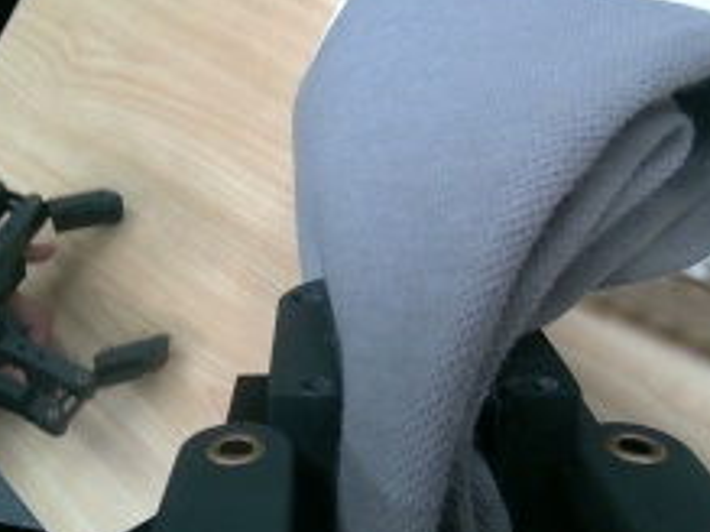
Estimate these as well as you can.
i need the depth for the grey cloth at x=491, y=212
0.072 metres.
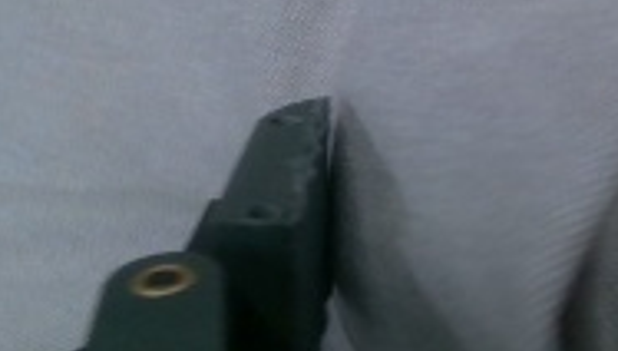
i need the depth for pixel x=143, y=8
0.138 metres.
